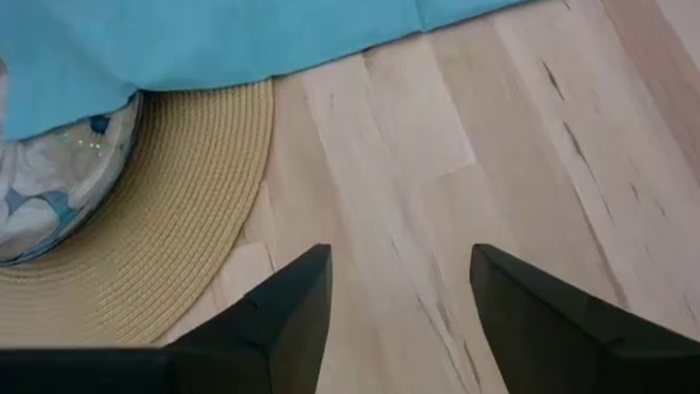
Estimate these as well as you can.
- Give me the depth of the spot at (492, 238). Report lengths in millimetres. Leave out the unit.
= 233
- Give me the depth of the spot at (430, 25). Report lengths in millimetres. Leave out the unit.
= 271
- Give me the depth of the spot at (619, 20). Report lengths in millimetres. Leave out the unit.
= 244
- Give me the depth of the spot at (469, 112). Report lengths in millimetres. Leave out the unit.
= 253
- Give me the depth of the spot at (18, 124). Report lengths in millimetres. Leave out the unit.
= 318
- Give me the depth of the spot at (6, 273). Report lengths in millimetres. Leave out the unit.
= 306
- How far apart are the spot at (619, 20) and the spot at (94, 128) in real space, point to point, in millimetres? Leave out the unit.
= 363
- Between the spot at (18, 124) and the spot at (469, 112), what's the distance, in millimetres? Leave out the unit.
= 334
